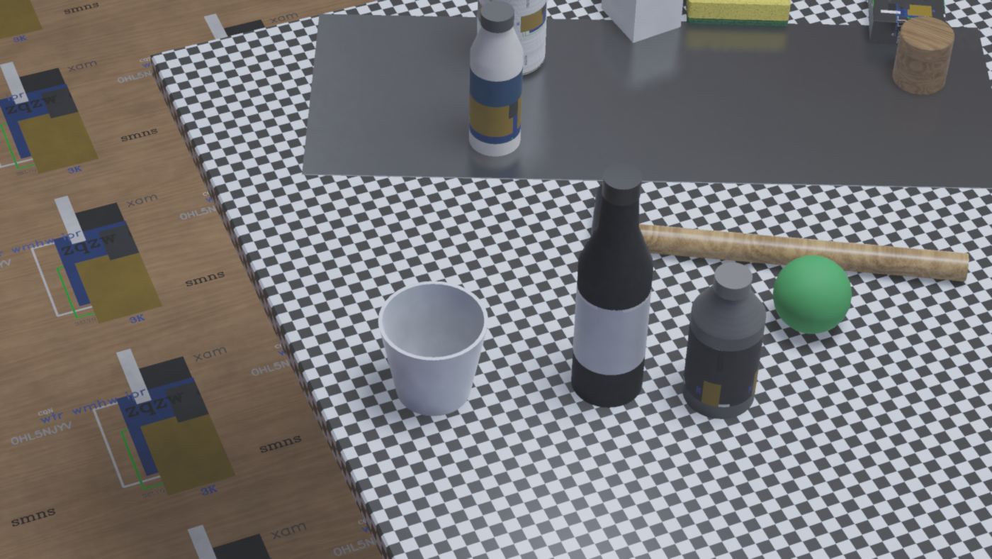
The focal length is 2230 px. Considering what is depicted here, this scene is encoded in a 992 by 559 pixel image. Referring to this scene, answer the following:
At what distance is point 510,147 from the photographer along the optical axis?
2059 mm

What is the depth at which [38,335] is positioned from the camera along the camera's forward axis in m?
2.829

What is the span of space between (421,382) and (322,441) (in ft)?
3.067

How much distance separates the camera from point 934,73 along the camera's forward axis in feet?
6.942

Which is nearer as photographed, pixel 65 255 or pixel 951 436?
pixel 951 436

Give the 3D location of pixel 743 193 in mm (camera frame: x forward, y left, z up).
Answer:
(2033, -226, 79)

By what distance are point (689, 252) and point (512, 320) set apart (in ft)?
0.564

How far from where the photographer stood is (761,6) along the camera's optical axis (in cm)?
218.7

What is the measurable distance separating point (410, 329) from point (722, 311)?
263 millimetres

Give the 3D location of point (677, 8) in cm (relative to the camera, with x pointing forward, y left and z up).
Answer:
(218.2, -17.8, 26.6)

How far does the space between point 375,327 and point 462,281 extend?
0.093 m

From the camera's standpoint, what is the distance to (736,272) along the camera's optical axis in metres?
1.764

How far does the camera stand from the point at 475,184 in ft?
6.677

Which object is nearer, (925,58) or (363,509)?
(363,509)

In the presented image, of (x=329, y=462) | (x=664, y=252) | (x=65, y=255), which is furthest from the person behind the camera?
(x=65, y=255)

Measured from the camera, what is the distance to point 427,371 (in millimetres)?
1780

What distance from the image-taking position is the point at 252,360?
280.5 centimetres

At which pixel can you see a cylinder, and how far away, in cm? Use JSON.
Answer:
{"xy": [923, 55], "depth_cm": 210.0}
